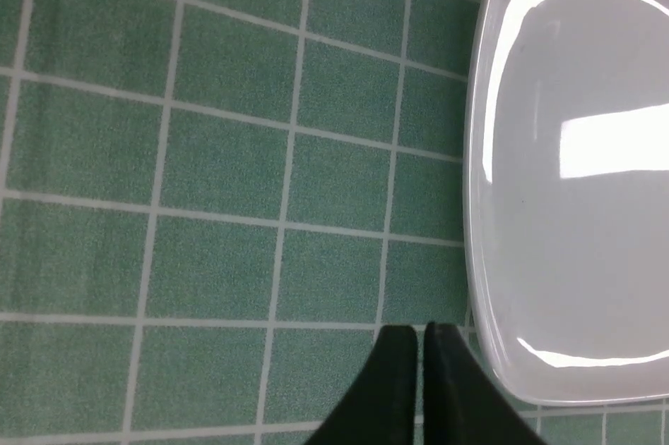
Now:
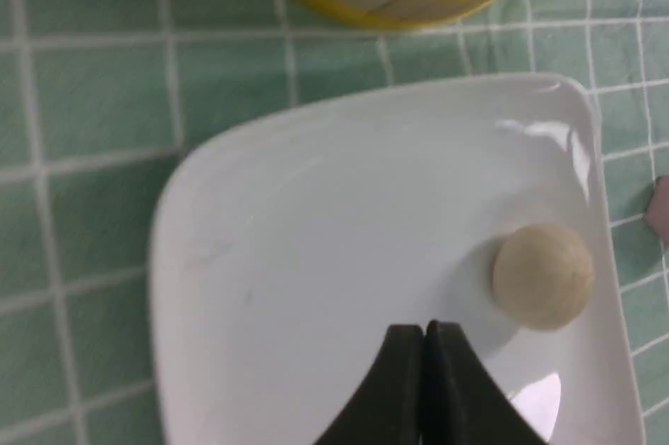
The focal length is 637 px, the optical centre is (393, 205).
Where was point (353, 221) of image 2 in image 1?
[595, 38]
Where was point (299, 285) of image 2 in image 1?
[549, 64]
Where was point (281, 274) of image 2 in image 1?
[540, 49]
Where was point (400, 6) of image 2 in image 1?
out of view
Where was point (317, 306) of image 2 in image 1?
[557, 88]
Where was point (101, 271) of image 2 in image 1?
out of view
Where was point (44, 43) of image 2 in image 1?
out of view
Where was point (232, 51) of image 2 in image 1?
out of view
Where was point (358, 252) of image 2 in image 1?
[593, 64]
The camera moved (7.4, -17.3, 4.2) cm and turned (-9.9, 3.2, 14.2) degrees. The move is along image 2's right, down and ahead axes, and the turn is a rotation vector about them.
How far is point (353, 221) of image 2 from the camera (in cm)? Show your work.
In image 1: (595, 38)
Lens distortion: small
Without the rotation = (595, 38) rotated by (9.9, -3.2, -14.2) degrees = (506, -126)
Parallax in y = -126 - 221 = -347 px
Pixels from centre = -126 - 205 = -331 px
Depth = (focal length × move down - pixels from centre × move ahead) / parallax = (637 × (-17.3) - (-331) × 4.2) / (-347) = (-11020.1 - (-1390.2)) / (-347) = -9629.9 / (-347) = 27.8 cm
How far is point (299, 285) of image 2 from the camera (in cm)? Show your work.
In image 1: (549, 64)
Lens distortion: small
Without the rotation = (549, 64) rotated by (9.9, -3.2, -14.2) degrees = (465, -86)
Parallax in y = -86 - 285 = -371 px
Pixels from centre = -86 - 205 = -291 px
Depth = (focal length × move down - pixels from centre × move ahead) / parallax = (637 × (-17.3) - (-291) × 4.2) / (-371) = (-11020.1 - (-1222.2)) / (-371) = -9797.9 / (-371) = 26.4 cm
